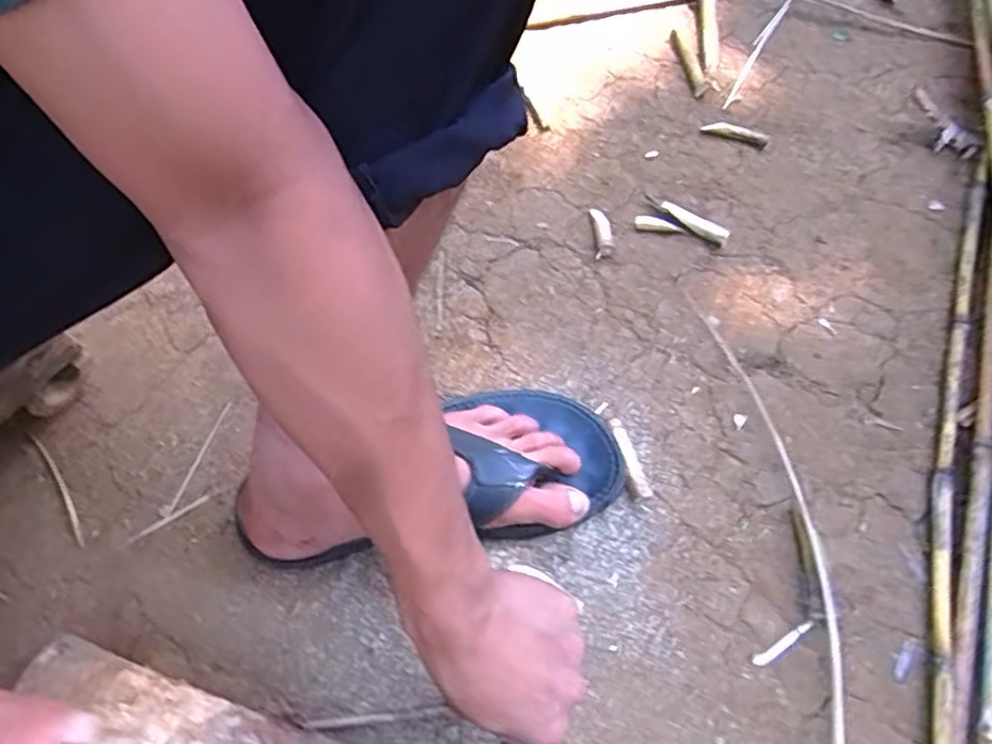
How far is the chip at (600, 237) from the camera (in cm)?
64.0
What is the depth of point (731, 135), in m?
0.704
